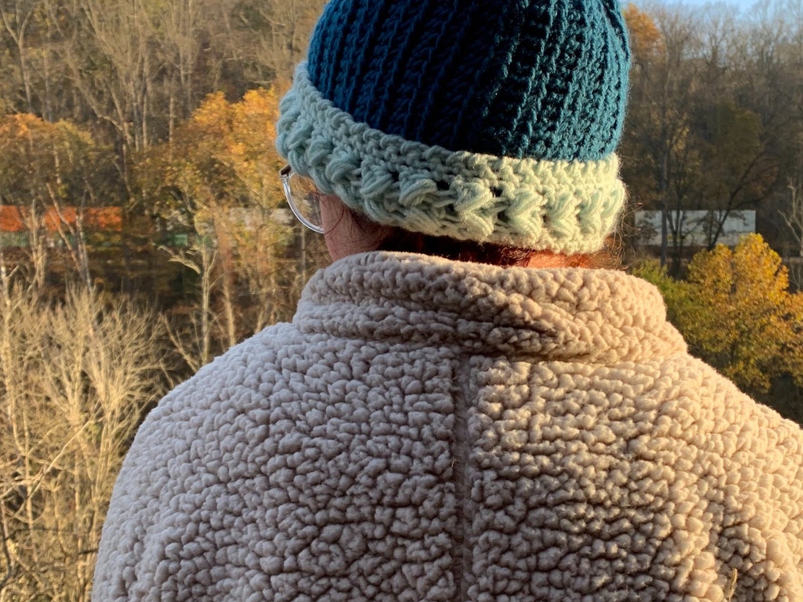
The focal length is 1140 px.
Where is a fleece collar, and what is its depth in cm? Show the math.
Position in the image: (488, 308)
Opposite edges: (303, 293), (680, 337)
Apparent size = sqrt((680 - 303)^2 + (337 - 293)^2) = 380 px
Actual size: about 21.2 cm
Distance = focal length * actual size / apparent size = 1140 * 21.2 / 380 = 63.6 cm
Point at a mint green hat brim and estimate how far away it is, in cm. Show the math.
Position in the image: (446, 181)
Opposite edges: (277, 137), (615, 225)
Apparent size = sqrt((615 - 277)^2 + (225 - 137)^2) = 349 px
Actual size: about 21.6 cm
Distance = focal length * actual size / apparent size = 1140 * 21.6 / 349 = 70.6 cm
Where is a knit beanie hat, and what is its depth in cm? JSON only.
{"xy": [481, 58], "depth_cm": 69.3}
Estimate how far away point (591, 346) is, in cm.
64.5
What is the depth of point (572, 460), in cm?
61.8
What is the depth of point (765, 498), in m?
0.647
